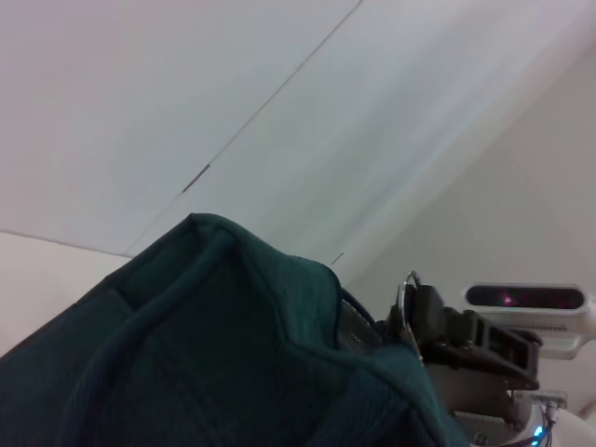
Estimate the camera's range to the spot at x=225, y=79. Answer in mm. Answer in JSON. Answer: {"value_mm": 520}
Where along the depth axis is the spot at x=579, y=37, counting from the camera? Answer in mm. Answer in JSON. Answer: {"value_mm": 1271}
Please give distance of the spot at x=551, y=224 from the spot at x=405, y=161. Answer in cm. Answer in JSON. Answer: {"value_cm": 60}
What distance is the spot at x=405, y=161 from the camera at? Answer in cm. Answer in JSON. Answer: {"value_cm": 108}
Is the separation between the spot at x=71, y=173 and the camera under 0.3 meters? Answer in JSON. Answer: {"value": false}
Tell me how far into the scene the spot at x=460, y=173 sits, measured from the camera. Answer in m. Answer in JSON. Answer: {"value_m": 1.50}
